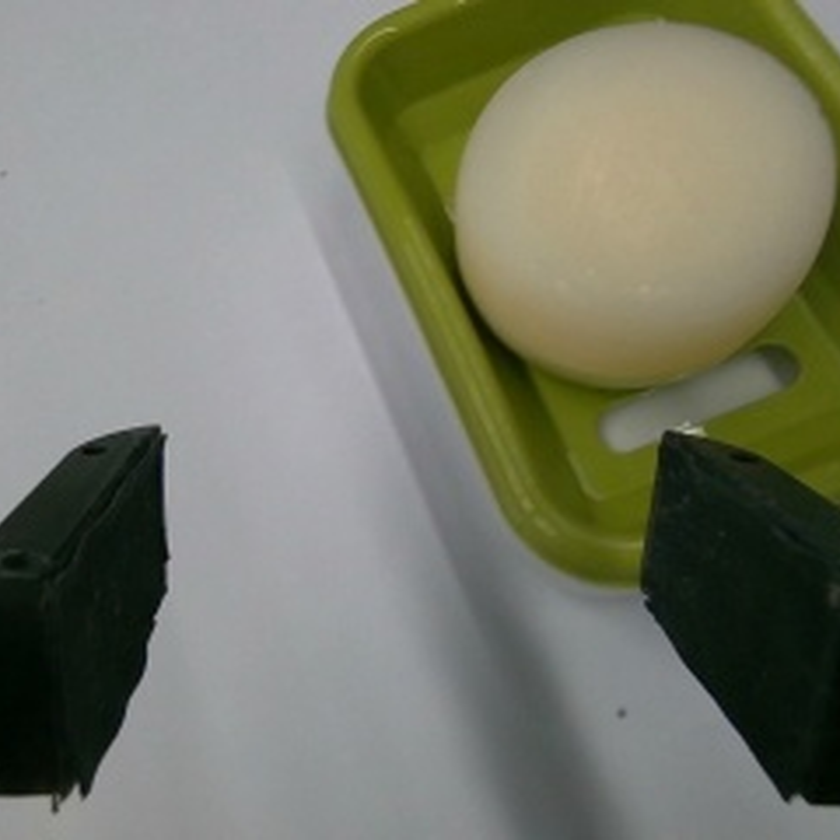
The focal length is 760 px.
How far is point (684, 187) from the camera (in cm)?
12.7
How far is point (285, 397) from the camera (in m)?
0.183
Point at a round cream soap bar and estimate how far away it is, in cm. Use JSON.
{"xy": [649, 173], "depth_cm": 12.9}
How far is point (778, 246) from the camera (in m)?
0.125
